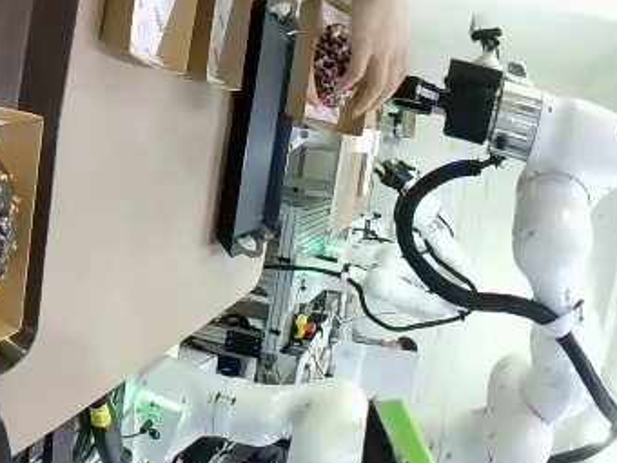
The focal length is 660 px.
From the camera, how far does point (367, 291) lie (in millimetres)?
2660

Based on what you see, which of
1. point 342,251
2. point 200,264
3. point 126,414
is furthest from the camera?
point 342,251

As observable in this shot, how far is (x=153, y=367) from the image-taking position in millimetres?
1117

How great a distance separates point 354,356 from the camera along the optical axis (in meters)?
2.865

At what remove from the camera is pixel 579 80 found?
466.5 cm

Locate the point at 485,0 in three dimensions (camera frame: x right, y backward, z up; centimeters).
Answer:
(126.0, -425.8, 156.1)

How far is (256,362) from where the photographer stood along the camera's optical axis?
2.698 metres

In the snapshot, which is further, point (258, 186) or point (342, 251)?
point (342, 251)

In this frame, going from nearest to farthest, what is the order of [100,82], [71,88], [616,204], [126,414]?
[71,88]
[100,82]
[126,414]
[616,204]

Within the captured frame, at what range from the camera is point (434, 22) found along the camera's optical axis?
4416 millimetres

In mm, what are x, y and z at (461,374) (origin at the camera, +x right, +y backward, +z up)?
(1052, -4316, -962)

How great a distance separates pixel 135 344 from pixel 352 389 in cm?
54.2

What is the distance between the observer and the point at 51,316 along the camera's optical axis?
1.666ft

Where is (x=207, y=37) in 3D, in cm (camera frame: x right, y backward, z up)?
(-10.4, -67.0, 20.6)

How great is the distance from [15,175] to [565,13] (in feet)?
14.732

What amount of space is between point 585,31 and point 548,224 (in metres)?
4.152

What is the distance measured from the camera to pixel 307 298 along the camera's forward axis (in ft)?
8.796

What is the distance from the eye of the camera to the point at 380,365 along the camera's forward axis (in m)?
2.767

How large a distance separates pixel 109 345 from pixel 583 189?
552mm

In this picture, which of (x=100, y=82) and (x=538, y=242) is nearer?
(x=100, y=82)

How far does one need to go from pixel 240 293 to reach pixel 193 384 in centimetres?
18.0

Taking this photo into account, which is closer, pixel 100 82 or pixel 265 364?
pixel 100 82

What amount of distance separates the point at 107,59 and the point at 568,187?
1.695 feet
